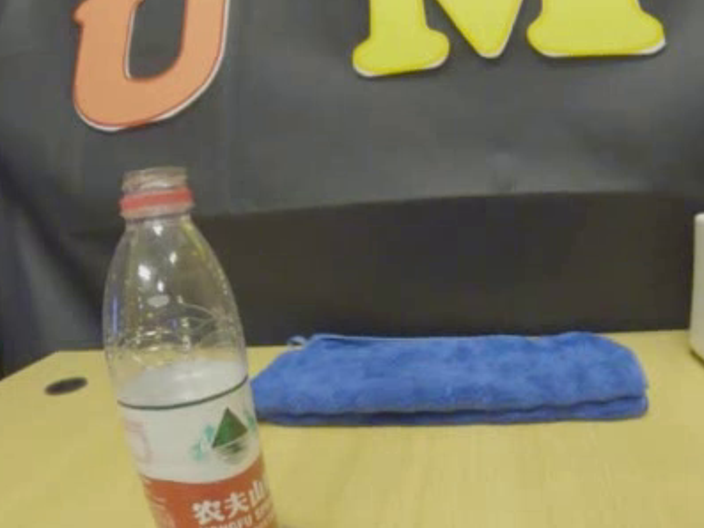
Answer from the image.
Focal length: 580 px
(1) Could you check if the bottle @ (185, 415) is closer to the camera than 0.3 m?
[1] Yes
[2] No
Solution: 1
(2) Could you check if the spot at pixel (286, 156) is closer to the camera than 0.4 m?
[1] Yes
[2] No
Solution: 2
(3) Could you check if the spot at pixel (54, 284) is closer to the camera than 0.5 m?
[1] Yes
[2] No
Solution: 2
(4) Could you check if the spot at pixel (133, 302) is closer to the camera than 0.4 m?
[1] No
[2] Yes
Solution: 2
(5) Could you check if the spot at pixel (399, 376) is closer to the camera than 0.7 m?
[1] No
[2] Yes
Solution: 2
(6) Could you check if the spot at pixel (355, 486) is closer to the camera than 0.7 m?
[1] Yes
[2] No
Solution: 1
